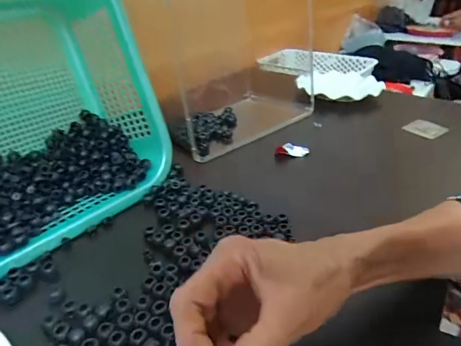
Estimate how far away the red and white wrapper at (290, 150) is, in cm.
56.1
